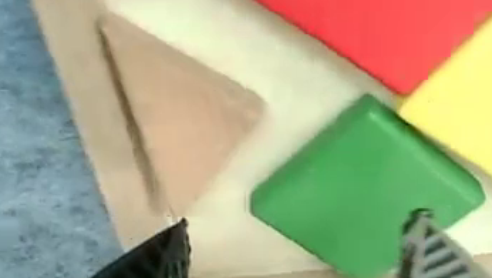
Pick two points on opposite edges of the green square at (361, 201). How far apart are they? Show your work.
True size ≈ 3.6 cm
Endpoints: (307, 250), (430, 141)
Size in pixels = √((430 − 307)² + (250 − 141)²) = 164 px
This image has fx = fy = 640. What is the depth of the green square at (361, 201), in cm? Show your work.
Depth = focal length × true size / size in pixels = 640 × 3.6 / 164 = 14.0 cm
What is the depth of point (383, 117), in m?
0.13
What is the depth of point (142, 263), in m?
0.12
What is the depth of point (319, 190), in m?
0.14
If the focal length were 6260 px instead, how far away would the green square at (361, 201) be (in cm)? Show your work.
Depth = focal length × true size / size in pixels = 6260 × 3.6 / 164 = 137.4 cm
